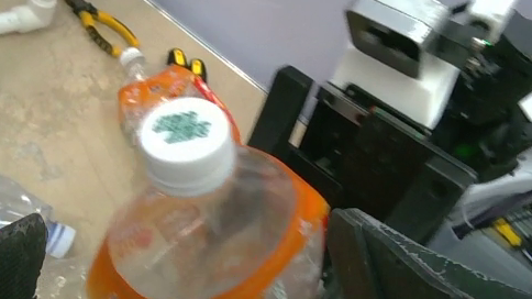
Input: Considering only the image's vertical axis, to reach the white cap at (185, 133), which way does the bottle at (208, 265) need to move?
Output: up
Input: Which side of the image should the white cap at (185, 133) move toward to become horizontally centred?
Output: right
